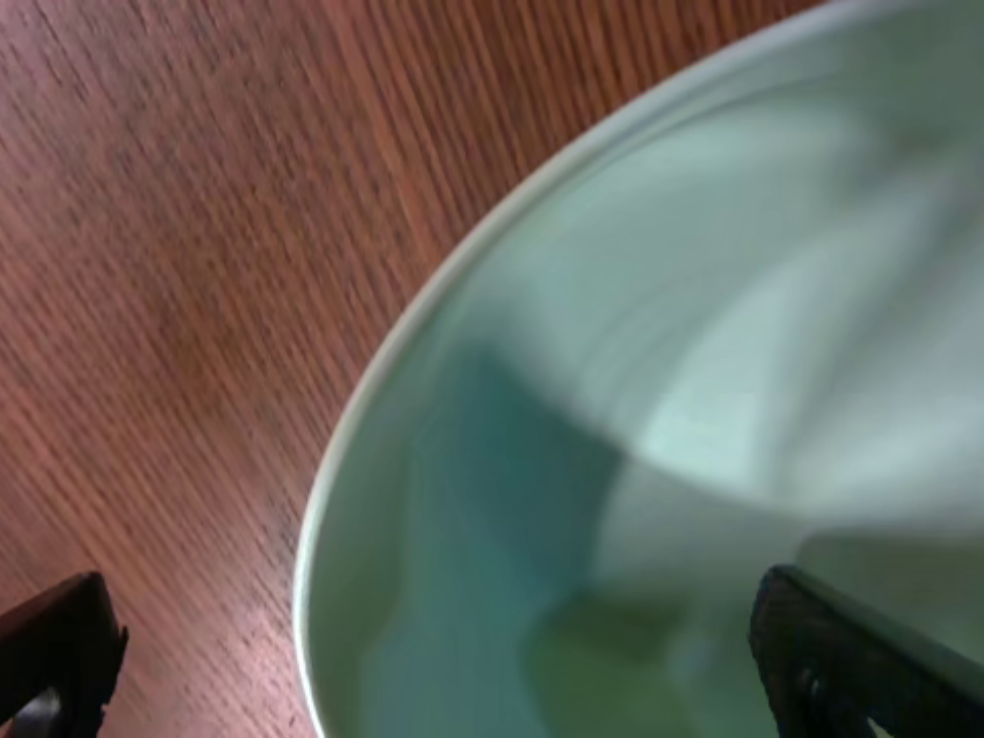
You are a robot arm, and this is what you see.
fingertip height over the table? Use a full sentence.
The fingertips are 2.3 cm off the table.
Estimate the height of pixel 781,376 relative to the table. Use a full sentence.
Measured up from the table, pixel 781,376 is at 0.0 cm.
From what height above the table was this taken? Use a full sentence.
The lens's height over the table is 9.7 cm.
